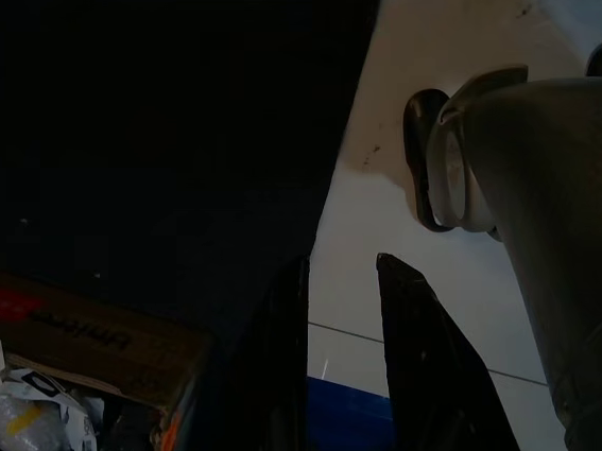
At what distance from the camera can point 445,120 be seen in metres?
0.276

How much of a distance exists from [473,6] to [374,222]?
30.2cm

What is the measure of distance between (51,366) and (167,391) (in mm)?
127

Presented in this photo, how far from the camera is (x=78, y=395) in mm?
501

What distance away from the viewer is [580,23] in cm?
51.2

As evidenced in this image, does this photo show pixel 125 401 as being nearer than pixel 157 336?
Yes

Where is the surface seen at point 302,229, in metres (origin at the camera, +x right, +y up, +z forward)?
(0.002, -0.006, 0.621)

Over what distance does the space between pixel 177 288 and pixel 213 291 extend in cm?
5.3

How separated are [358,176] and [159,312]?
35.2cm

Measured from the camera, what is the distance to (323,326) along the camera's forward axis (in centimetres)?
65.9

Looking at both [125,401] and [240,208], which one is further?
[240,208]

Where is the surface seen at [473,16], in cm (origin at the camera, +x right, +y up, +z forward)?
(21.4, 26.0, 52.4)

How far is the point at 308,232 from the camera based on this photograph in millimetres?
622

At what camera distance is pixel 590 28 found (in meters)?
0.512

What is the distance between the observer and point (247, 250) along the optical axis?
63.0 cm

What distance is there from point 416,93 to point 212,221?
0.328 metres

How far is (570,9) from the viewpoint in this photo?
51.0cm

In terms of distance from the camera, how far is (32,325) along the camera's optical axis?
54.7 centimetres

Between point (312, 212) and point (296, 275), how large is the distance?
51.9 cm

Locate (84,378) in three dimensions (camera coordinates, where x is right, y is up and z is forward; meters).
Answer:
(-0.237, -0.167, 0.483)
